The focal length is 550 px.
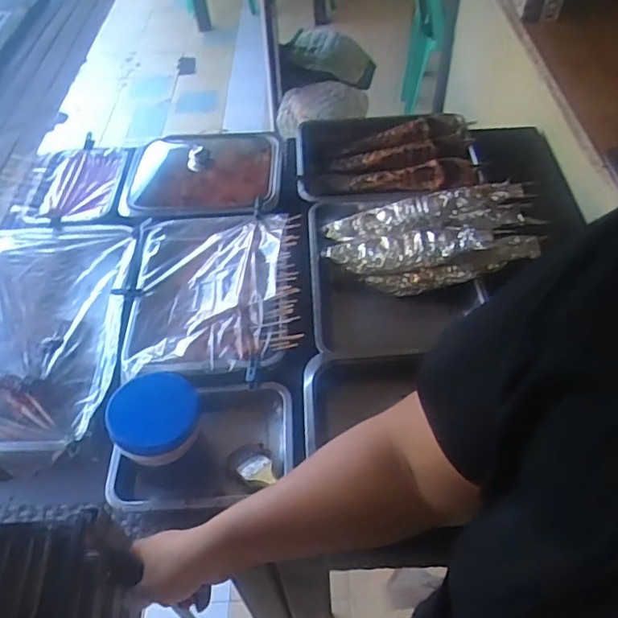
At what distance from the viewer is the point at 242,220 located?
3.535 feet

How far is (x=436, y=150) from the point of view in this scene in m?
1.221

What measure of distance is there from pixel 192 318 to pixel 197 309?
0.018 meters

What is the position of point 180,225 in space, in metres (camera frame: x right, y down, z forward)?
(-0.251, -0.163, 1.075)

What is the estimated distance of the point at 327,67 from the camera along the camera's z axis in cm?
203.9

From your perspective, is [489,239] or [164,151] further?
[164,151]

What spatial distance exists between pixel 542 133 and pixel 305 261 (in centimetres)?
81.3

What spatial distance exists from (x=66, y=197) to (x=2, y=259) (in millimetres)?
239

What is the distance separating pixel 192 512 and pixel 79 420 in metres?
0.237

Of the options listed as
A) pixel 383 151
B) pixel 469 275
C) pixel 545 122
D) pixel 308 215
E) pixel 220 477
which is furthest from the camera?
pixel 545 122

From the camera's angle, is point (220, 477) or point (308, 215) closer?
point (220, 477)

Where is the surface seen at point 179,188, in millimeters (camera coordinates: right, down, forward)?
(-281, -260, 1187)

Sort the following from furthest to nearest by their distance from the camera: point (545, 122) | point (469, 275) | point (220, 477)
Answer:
point (545, 122) > point (469, 275) > point (220, 477)

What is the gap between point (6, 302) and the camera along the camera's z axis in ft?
3.168

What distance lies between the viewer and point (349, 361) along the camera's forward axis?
2.853 feet

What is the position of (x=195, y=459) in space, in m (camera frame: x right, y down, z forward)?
(-0.171, 0.226, 0.826)

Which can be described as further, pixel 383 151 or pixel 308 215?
pixel 383 151

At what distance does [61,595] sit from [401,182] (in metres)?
0.980

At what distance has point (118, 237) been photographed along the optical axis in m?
1.086

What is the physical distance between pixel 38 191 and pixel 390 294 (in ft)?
2.608

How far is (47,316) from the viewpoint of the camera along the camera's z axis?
0.967 meters

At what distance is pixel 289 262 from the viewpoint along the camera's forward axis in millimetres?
989

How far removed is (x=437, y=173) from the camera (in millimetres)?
1209
